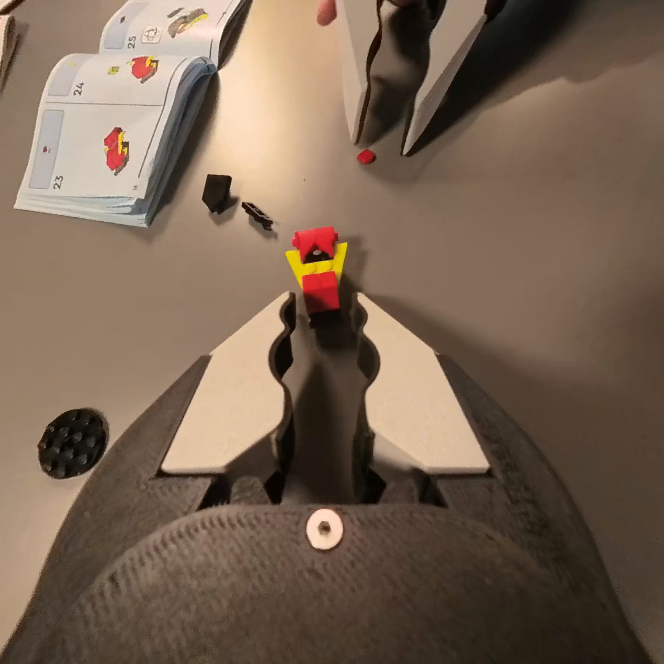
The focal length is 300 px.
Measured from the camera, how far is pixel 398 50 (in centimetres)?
20.2

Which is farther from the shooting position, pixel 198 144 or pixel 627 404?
pixel 198 144

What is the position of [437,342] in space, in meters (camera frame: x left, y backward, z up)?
(-0.051, -0.146, -0.005)

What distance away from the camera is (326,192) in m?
0.176

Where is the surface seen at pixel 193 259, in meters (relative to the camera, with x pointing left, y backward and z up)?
(0.081, -0.172, 0.042)

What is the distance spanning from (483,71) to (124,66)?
0.773ft

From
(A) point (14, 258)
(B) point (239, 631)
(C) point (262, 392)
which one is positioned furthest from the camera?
(A) point (14, 258)

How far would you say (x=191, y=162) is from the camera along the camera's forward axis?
193mm

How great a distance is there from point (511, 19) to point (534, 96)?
7.1 centimetres

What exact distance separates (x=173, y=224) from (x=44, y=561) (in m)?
0.178

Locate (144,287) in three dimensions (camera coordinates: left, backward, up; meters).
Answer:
(0.109, -0.170, 0.026)

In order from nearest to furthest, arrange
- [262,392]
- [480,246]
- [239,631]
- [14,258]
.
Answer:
1. [239,631]
2. [262,392]
3. [480,246]
4. [14,258]

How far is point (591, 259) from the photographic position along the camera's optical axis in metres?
0.150

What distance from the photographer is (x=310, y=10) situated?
0.731 ft

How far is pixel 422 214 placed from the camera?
0.545 feet

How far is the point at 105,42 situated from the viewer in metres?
0.226

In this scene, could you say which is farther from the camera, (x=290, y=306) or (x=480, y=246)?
(x=480, y=246)

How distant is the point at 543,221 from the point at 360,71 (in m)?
0.124

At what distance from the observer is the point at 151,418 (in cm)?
7.3

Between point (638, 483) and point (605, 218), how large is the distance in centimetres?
12.5

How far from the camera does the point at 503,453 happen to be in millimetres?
67

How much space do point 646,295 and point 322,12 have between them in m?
0.224

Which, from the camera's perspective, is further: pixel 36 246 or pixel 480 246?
pixel 36 246
